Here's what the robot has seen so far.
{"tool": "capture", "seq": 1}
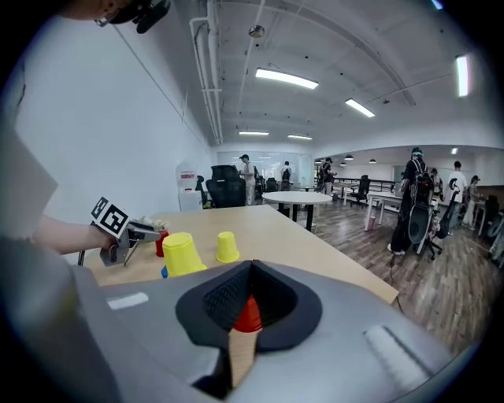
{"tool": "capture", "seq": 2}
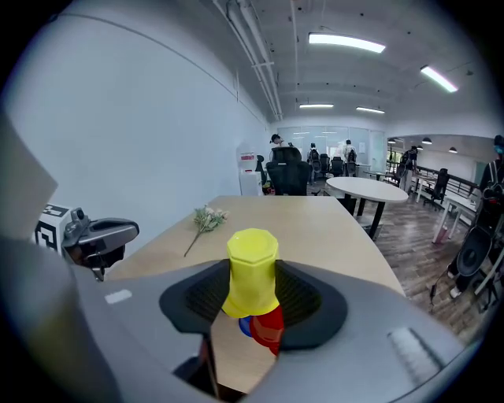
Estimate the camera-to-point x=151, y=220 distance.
Roughly 2.0 feet.
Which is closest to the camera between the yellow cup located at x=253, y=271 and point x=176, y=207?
The yellow cup located at x=253, y=271.
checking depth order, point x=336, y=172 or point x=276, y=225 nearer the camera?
Point x=276, y=225.
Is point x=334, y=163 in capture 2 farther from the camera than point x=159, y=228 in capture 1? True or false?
True.
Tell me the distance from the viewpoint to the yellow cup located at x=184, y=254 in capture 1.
Roughly 0.5 feet.
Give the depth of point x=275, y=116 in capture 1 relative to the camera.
Roughly 14.5 feet.
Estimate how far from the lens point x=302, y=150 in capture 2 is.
Roughly 14.9 feet.
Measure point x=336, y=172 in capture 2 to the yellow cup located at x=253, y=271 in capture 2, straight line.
Roughly 18.0 feet.
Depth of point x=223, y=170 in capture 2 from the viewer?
Roughly 4.6 feet.
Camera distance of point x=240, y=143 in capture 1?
Roughly 16.9 feet.
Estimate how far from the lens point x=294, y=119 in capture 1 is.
Roughly 14.7 feet.
